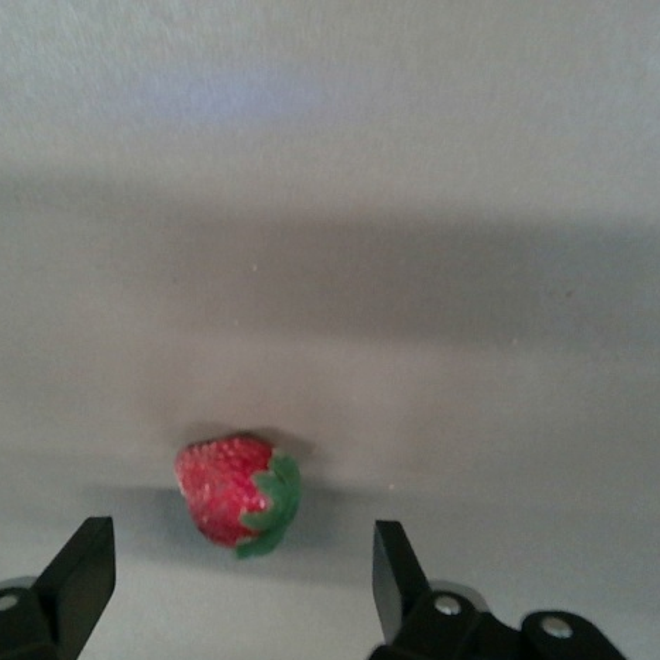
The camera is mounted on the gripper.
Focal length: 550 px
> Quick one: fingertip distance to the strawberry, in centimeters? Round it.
3 cm.
